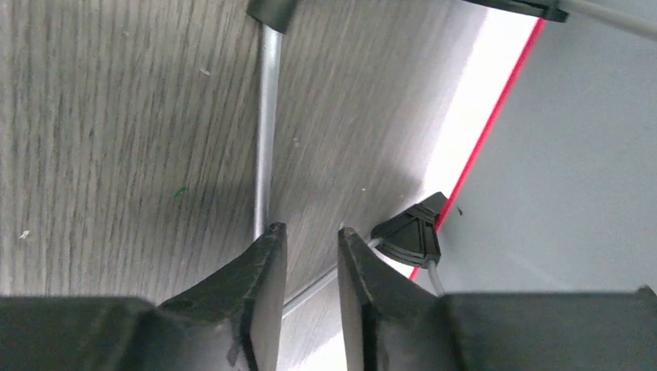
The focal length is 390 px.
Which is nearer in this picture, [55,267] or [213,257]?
[55,267]

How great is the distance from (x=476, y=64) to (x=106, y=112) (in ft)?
0.677

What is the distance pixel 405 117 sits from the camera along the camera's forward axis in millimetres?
197

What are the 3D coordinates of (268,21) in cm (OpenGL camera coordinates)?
(-1.5, 4.2, -9.8)

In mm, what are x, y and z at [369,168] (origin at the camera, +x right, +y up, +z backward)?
(20, 8, -195)

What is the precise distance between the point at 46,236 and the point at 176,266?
1.72 inches

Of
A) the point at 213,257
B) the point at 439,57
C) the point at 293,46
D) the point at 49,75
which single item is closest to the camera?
the point at 49,75

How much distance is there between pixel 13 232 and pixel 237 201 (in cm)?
6.3

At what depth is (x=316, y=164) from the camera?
0.512ft

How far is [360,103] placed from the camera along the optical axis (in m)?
0.158

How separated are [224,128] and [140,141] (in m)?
0.025

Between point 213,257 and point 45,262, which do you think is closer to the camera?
point 45,262

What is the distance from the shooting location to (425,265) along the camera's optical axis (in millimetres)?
247

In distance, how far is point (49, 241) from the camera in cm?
8.6

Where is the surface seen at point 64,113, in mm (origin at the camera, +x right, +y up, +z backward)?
(-53, 14, -76)

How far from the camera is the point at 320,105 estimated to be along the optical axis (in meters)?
0.140

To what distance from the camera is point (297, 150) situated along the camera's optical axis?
0.142 metres

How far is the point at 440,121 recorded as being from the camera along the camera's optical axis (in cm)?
23.4

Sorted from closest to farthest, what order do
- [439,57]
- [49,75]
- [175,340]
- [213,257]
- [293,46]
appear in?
[175,340] → [49,75] → [293,46] → [213,257] → [439,57]

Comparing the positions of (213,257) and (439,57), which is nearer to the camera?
(213,257)

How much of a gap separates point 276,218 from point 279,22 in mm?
77

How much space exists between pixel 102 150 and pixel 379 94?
11.3 centimetres

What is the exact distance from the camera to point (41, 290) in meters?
0.090
